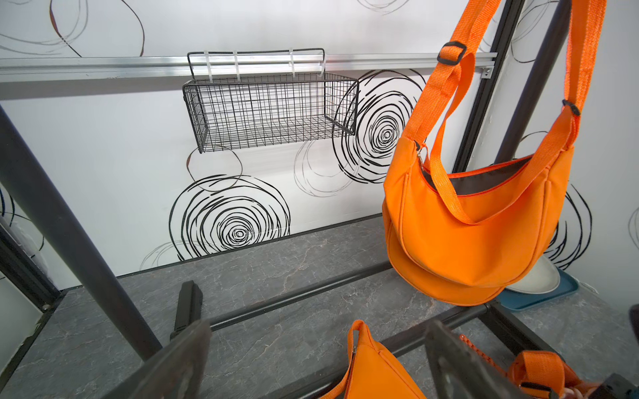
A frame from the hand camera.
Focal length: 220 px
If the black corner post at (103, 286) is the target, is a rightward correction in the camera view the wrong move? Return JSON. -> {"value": "yes"}
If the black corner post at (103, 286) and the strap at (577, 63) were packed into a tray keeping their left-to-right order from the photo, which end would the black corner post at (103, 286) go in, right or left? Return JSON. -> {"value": "left"}
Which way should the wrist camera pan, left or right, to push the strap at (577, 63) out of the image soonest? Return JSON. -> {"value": "left"}
